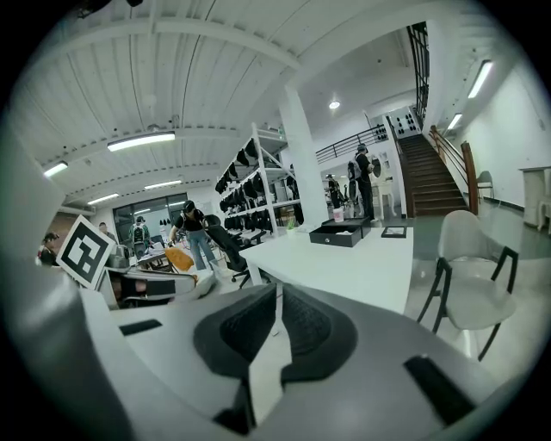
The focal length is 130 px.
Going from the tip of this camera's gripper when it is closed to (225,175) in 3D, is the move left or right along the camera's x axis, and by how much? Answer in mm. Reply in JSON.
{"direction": "left", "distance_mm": 922}

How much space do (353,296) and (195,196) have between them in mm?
6096

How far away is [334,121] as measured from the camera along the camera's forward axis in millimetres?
5182

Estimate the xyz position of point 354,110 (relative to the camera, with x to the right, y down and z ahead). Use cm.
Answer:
(351.3, -502.4, 438.9)

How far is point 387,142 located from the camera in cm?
396.2

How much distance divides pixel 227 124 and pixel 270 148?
4.788 feet

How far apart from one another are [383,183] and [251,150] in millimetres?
2812

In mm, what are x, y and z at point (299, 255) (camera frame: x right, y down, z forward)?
(96, 157, 563)

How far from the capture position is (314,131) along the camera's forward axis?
593.6 cm

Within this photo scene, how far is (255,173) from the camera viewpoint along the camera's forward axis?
1.474 meters

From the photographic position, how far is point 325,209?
1.600 metres

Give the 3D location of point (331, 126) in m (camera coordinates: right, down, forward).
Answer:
(2.689, -4.662, 5.352)

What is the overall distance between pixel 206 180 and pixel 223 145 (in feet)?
8.231

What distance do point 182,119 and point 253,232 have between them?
8.131 feet

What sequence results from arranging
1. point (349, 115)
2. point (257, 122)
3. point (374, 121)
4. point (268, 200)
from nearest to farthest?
point (268, 200) → point (257, 122) → point (374, 121) → point (349, 115)

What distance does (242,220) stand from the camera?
2.085m

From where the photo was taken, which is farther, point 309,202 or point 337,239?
point 309,202

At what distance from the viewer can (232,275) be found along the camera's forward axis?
2.059 meters

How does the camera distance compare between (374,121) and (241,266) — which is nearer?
(241,266)

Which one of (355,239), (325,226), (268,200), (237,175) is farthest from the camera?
(237,175)

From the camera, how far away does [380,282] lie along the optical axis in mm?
261

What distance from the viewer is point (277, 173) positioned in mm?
1738

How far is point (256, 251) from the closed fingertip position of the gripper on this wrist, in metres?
0.669

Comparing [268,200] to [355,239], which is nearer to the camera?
[355,239]

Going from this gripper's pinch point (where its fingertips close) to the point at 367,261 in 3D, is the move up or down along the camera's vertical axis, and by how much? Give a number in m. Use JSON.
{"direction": "down", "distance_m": 0.084}

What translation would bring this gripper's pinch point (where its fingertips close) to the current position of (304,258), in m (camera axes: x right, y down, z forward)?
(0.117, 0.106, 0.410)

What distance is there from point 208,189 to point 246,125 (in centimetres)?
365.4
